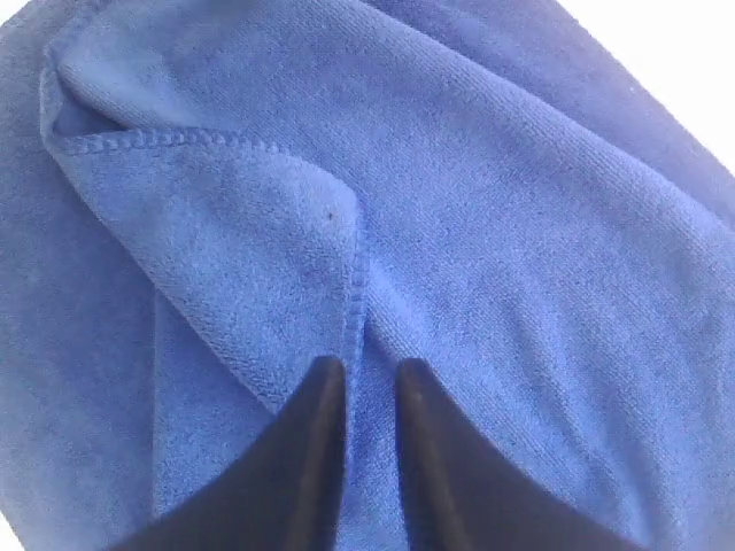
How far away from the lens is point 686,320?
0.596 ft

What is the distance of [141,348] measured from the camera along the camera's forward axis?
206mm

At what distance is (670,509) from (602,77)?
0.467 ft

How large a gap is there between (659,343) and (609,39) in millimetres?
108

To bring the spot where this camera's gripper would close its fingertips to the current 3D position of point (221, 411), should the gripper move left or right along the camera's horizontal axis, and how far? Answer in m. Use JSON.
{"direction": "left", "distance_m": 0.050}

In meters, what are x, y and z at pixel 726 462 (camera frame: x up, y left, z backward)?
(-0.066, -0.114, -0.180)

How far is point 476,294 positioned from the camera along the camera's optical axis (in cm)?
19.2

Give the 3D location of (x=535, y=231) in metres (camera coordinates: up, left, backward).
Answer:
(0.007, -0.057, -0.192)

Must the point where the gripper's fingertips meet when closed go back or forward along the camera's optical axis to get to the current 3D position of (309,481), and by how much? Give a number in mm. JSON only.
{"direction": "back", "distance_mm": 47}

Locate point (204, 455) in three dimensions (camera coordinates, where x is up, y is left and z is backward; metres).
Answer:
(-0.068, 0.053, -0.189)

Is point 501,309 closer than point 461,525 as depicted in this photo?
No

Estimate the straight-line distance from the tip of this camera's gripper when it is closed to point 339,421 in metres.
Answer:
0.020

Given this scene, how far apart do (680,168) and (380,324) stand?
112mm

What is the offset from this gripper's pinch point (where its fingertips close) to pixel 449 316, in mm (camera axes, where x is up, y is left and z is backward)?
(12, -27, -71)

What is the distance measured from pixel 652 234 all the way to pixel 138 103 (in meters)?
0.179

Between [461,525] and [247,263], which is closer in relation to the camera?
[461,525]

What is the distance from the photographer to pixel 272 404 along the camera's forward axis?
16.9 centimetres

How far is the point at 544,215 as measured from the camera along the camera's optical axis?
0.192 metres

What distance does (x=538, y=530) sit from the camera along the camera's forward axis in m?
0.062

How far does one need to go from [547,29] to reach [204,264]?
0.466 feet

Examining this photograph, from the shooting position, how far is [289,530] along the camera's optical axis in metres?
0.061

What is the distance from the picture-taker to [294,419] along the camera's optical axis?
90 millimetres

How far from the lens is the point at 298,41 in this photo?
0.205 meters

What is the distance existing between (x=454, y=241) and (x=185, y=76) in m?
0.114
